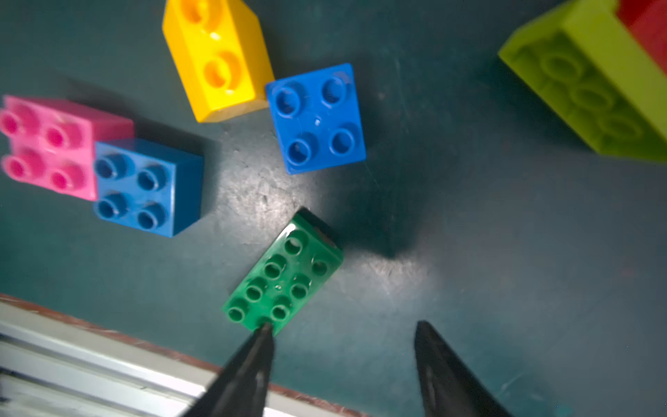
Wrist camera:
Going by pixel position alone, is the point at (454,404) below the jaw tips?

yes

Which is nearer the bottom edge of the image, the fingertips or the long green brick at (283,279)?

the fingertips

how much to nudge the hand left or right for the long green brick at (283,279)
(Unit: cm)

2.7 to the left

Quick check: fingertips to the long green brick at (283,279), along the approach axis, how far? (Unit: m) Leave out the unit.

0.024

